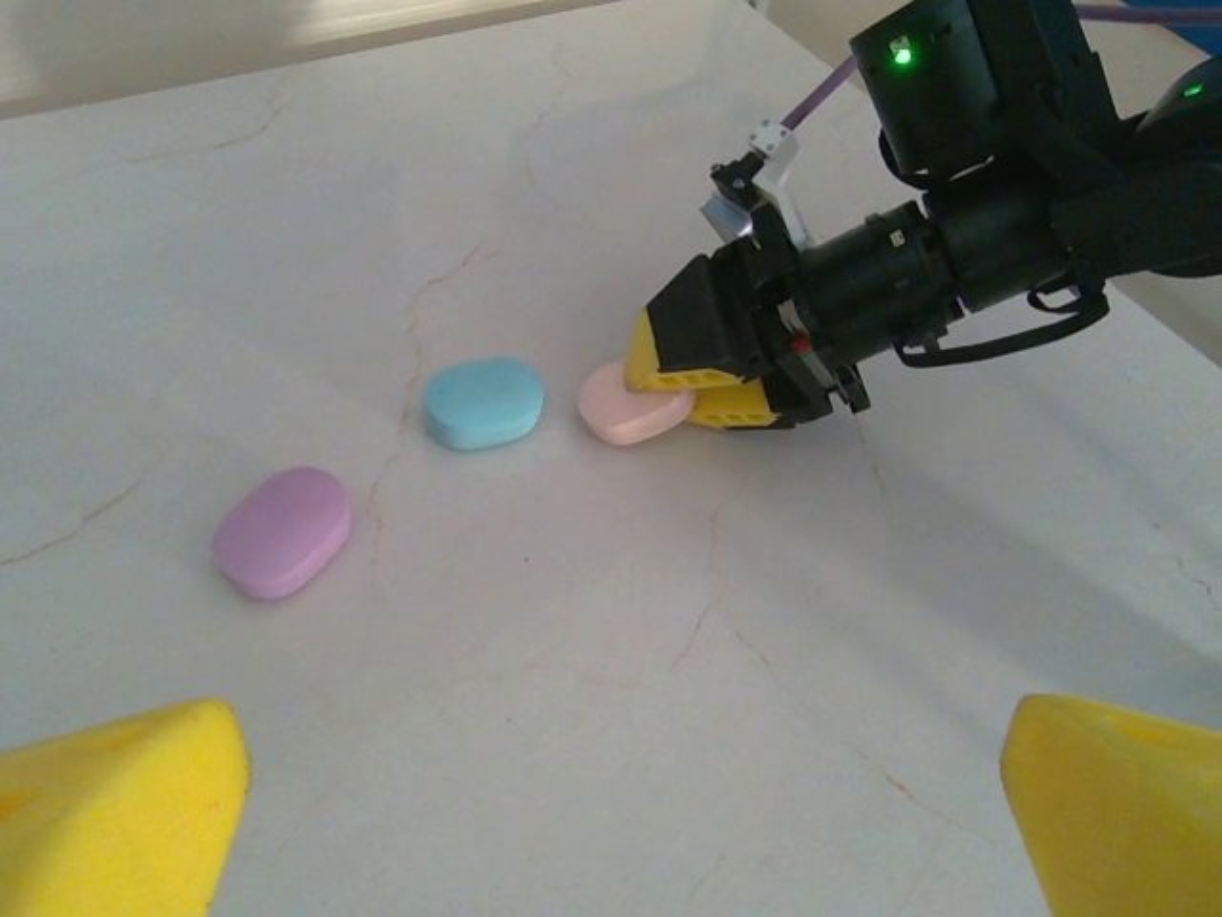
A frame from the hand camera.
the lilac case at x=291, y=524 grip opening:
6 cm
